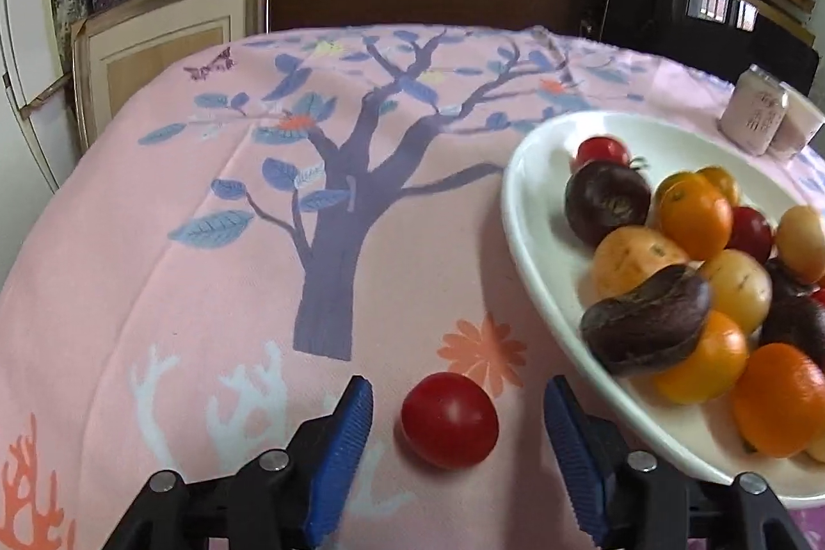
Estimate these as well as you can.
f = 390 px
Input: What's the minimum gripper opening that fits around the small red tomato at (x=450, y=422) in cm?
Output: Approximately 3.1 centimeters.
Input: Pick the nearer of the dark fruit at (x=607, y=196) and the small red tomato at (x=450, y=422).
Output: The small red tomato.
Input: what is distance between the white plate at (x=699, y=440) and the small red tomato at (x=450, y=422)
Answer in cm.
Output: Approximately 9.5 centimeters.
